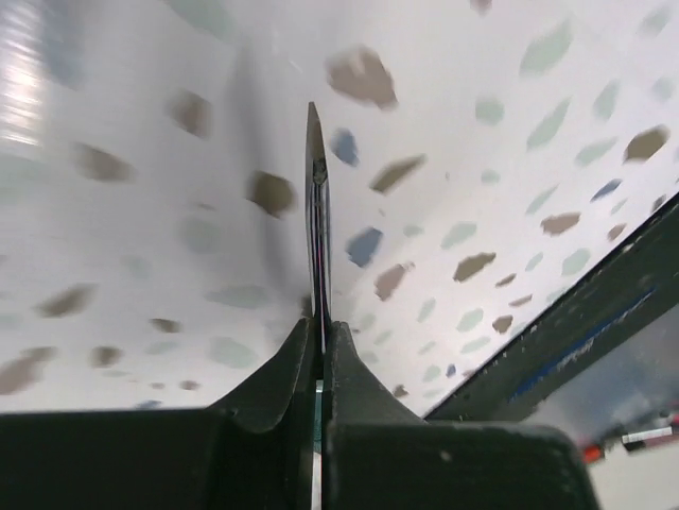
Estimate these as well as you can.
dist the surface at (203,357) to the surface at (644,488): 719 millimeters
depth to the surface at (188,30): 82 millimeters
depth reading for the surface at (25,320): 122 millimeters
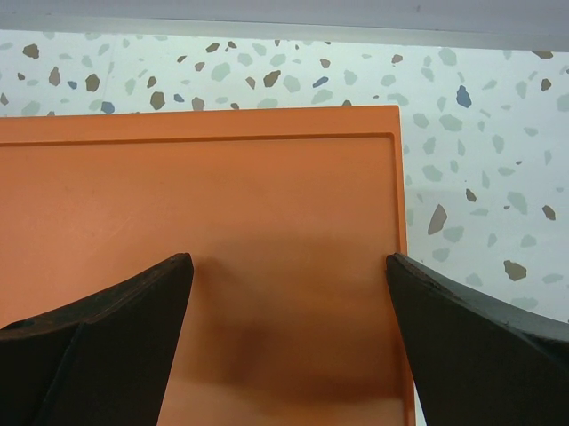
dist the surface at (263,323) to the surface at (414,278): 72 millimeters
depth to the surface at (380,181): 159 millimeters
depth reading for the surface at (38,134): 177 millimeters
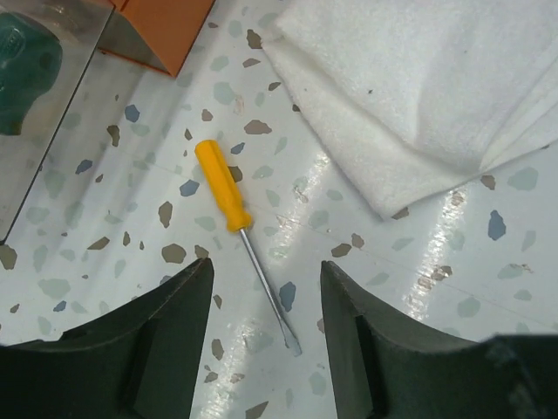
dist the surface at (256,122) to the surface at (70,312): 199 millimeters
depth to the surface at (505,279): 217 millimeters
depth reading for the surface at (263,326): 232 millimeters
